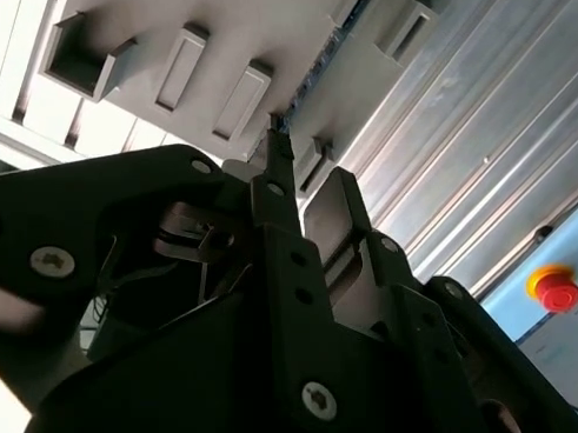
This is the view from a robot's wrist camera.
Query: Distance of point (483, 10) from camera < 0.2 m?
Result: no
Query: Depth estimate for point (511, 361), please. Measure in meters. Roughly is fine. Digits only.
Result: 0.11
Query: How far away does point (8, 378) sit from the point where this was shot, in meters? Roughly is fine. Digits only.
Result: 0.06
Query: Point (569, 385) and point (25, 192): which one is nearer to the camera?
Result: point (25, 192)
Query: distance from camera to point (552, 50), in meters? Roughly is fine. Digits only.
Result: 0.31
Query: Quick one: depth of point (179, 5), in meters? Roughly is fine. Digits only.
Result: 0.29
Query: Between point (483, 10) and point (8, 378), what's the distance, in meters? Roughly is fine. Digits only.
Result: 0.32
